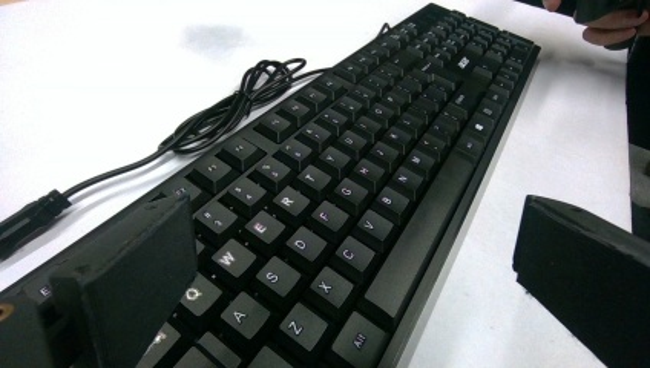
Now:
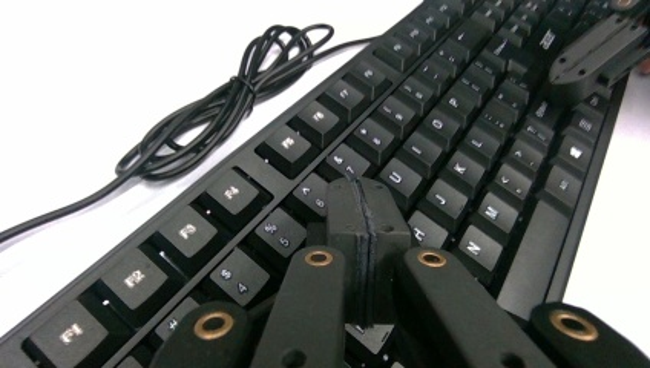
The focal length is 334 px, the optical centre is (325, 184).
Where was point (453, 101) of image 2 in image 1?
[390, 99]
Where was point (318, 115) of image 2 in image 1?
[295, 107]
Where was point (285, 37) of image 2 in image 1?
[271, 68]
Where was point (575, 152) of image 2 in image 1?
[479, 127]
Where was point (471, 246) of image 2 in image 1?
[401, 177]
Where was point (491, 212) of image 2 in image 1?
[415, 159]
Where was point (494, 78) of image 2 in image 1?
[421, 85]
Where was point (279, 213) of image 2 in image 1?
[271, 159]
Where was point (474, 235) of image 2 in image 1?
[403, 171]
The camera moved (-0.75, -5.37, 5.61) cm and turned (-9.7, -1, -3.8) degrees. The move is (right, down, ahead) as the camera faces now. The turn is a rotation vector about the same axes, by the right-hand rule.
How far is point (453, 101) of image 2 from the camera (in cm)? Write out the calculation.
Same point in image 1: (390, 99)
Lens distortion: small
With the camera's turn undone = (390, 99) rotated by (9.7, 1, 3.8) degrees = (408, 40)
Disparity in y = 40 - 101 = -61 px
Pixels from centre = 40 - 184 = -144 px
Depth = (focal length * move down - pixels from centre * move ahead) / disparity = (334 * (-5.37) - (-144) * 5.61) / (-61) = (-1793.58 - (-807.84)) / (-61) = -985.74 / (-61) = 16.2 cm
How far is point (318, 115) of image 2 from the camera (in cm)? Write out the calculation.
Same point in image 1: (295, 107)
Lens distortion: small
With the camera's turn undone = (295, 107) rotated by (9.7, 1, 3.8) degrees = (307, 43)
Disparity in y = 43 - 115 = -72 px
Pixels from centre = 43 - 184 = -141 px
Depth = (focal length * move down - pixels from centre * move ahead) / disparity = (334 * (-5.37) - (-141) * 5.61) / (-72) = (-1793.58 - (-791.01)) / (-72) = -1002.57 / (-72) = 13.9 cm
